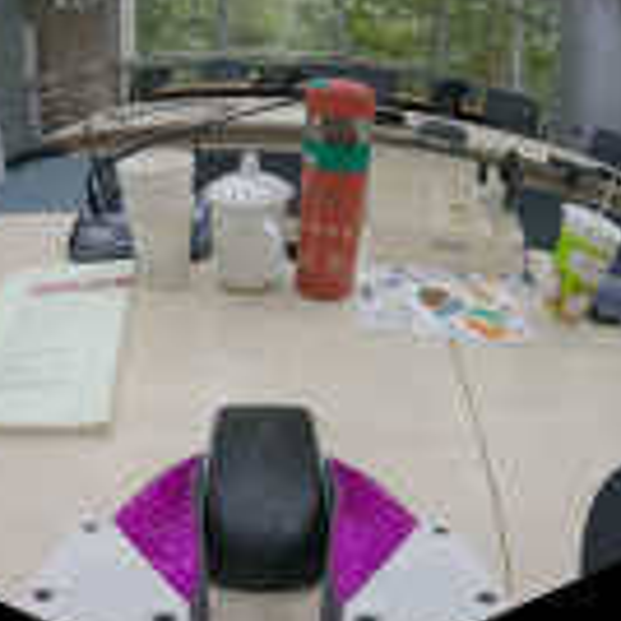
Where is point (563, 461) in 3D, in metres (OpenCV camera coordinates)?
(0.217, 0.124, 0.273)

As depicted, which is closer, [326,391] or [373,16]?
[326,391]

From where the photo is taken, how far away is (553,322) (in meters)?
0.443

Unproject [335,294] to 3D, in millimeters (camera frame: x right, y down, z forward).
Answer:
(27, -17, 430)

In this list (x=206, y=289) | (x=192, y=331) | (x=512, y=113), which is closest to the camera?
(x=192, y=331)

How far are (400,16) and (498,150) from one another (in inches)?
159.14

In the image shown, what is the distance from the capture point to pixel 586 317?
46.1 cm

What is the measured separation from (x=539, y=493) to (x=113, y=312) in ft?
1.360

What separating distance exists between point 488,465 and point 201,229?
0.425m

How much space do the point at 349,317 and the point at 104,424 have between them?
0.257 m

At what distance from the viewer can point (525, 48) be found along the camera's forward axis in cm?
409.2

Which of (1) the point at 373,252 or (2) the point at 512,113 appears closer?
(1) the point at 373,252

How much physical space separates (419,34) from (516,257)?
16.922 feet

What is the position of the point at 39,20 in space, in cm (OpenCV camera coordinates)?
(-342.2, -388.7, 332.4)

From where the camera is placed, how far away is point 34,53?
3487 mm

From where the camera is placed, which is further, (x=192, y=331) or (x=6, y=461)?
(x=192, y=331)

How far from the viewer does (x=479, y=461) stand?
0.907 feet

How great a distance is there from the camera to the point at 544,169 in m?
1.438

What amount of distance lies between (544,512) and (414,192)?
429 millimetres

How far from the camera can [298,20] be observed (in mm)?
4052

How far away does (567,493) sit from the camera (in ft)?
0.807

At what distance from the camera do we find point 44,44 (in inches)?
139.28

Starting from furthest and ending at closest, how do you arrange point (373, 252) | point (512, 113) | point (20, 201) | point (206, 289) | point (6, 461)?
point (20, 201) > point (512, 113) > point (373, 252) > point (206, 289) > point (6, 461)
